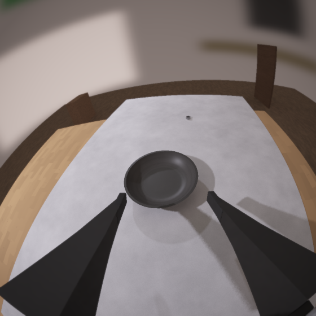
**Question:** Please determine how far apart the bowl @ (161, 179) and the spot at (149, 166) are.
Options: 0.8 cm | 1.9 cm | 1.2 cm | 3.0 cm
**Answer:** 3.0 cm

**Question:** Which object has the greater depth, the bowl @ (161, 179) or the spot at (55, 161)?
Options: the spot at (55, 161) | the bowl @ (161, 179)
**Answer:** the spot at (55, 161)

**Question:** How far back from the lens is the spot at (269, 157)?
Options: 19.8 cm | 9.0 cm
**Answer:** 19.8 cm

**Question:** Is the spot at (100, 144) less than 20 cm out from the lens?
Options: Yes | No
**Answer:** No

